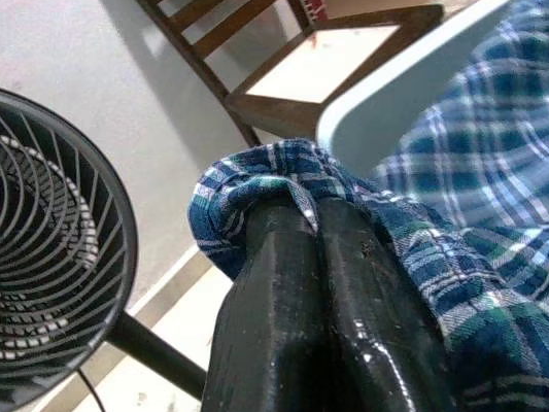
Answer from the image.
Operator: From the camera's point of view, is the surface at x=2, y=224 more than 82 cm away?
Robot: No
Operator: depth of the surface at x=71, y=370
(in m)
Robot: Approx. 0.362 m
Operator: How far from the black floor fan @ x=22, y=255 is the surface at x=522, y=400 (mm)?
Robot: Approx. 375 mm
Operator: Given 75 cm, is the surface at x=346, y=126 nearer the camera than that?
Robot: Yes
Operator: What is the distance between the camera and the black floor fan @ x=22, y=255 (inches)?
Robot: Approx. 13.6 in
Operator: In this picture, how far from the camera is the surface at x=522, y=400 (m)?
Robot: Approx. 0.062 m
